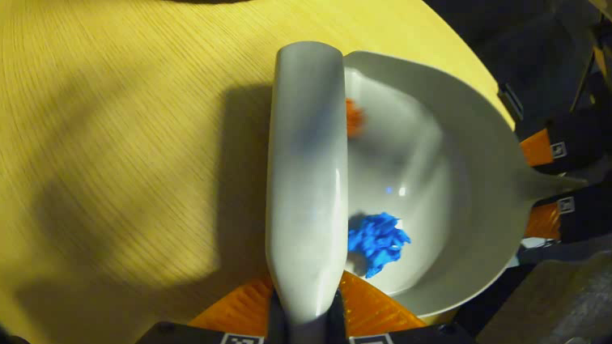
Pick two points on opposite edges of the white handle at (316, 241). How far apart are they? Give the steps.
Actual size ≈ 3.1 cm
Endpoints: (267, 241), (346, 241)
Size in pixels = 346 − 267 = 79 px
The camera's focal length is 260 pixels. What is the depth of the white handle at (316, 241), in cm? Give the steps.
Distance from the camera = focal length × actual size ÷ size in pixels = 260 × 3.1 ÷ 79 = 10.2 cm
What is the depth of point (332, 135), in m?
0.107
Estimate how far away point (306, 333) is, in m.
0.083
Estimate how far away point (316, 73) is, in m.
0.115
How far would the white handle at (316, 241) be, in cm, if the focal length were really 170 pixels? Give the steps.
Distance from the camera = focal length × actual size ÷ size in pixels = 170 × 3.1 ÷ 79 = 6.7 cm
